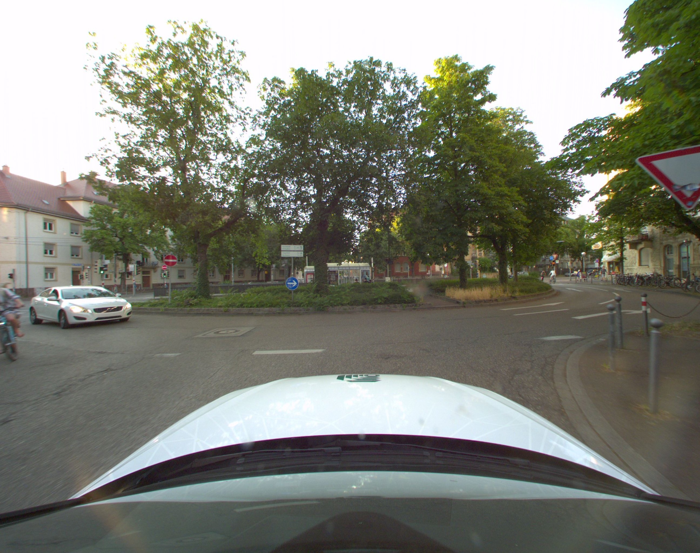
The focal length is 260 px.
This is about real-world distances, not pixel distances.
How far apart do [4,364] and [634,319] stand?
15.8 meters

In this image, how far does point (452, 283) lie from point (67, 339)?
19.3m

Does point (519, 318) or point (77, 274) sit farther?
point (77, 274)

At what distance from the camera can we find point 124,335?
7.61m

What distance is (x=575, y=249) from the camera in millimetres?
70287

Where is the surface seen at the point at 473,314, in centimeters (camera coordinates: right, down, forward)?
(438, 143, 968)

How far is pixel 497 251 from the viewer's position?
20185 mm

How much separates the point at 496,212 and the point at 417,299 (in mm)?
7383

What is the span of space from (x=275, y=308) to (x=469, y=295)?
944cm

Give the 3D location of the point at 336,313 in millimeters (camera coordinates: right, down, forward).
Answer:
(-802, 1624, 11106)

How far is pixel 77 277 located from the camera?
1442 inches

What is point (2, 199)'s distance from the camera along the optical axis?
2937cm

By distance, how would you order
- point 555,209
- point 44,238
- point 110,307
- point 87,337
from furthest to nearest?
point 44,238, point 555,209, point 110,307, point 87,337

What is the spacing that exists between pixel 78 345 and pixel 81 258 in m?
43.3

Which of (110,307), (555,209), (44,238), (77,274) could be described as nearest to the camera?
(110,307)

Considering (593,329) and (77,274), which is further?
(77,274)

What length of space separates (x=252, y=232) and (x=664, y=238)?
38.3 m

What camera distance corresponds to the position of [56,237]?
33.4m

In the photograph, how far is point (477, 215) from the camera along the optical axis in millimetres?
12972

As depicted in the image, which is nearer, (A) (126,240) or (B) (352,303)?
(B) (352,303)

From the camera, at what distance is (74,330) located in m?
8.70

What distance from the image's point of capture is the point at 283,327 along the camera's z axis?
810 centimetres

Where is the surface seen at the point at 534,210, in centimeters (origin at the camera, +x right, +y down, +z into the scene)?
(1142, -402, 1663)
